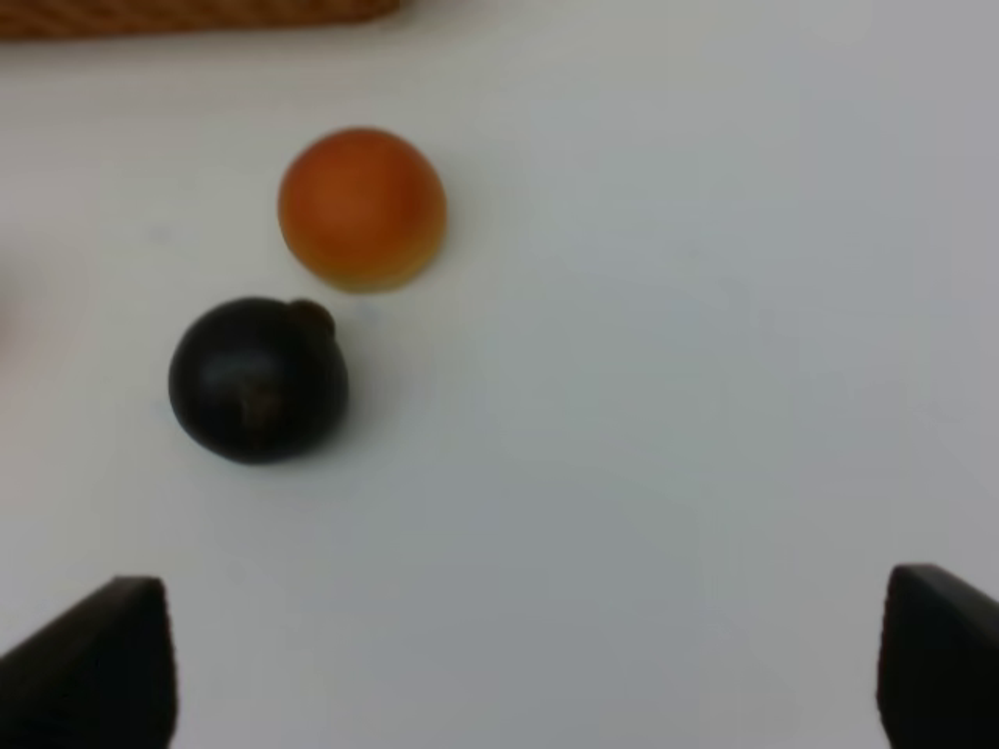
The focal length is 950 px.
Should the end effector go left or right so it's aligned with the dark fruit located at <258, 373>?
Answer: left
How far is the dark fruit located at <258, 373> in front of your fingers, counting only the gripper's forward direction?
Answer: I'd say 20.3 cm.
